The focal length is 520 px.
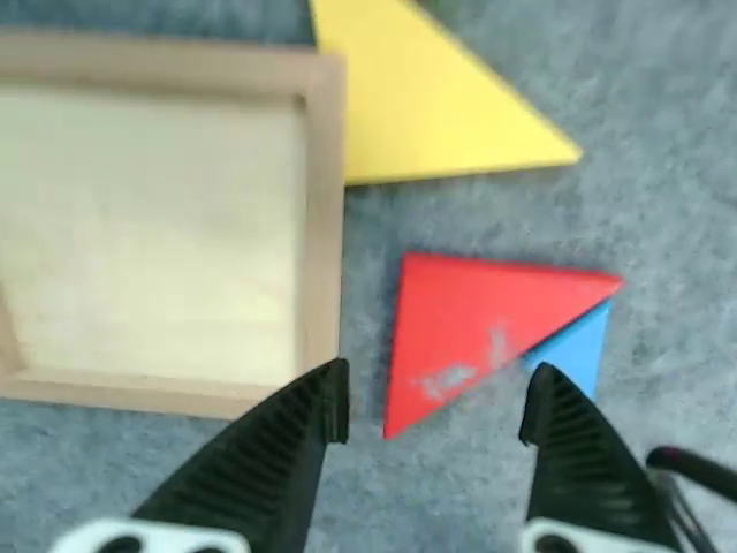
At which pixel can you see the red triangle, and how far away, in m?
[484,324], 0.161 m

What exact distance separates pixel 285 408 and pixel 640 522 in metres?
0.07

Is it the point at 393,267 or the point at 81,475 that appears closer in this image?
the point at 393,267

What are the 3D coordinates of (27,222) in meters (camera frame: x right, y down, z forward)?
(-0.111, -0.017, 0.162)

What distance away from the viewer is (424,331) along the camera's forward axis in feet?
0.54

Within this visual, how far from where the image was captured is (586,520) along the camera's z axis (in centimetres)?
7.8

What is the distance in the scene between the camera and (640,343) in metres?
0.17

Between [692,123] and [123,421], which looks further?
[123,421]

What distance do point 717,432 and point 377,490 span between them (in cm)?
12.4

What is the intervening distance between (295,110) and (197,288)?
0.217ft

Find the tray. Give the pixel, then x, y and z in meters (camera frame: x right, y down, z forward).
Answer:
(325,207), at (-0.017, -0.020, 0.152)

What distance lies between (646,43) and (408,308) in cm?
9.8

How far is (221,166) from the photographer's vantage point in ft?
0.51

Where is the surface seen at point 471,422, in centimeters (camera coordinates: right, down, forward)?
(3.2, 5.2, 18.5)

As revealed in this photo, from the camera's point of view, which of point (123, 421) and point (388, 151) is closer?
point (388, 151)

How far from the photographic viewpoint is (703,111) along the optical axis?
0.475 feet

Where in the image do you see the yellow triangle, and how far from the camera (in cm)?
(426, 104), 14.1 cm

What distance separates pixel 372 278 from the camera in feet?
0.55

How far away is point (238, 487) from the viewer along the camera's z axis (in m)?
0.08

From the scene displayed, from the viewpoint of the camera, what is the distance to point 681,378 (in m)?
0.18
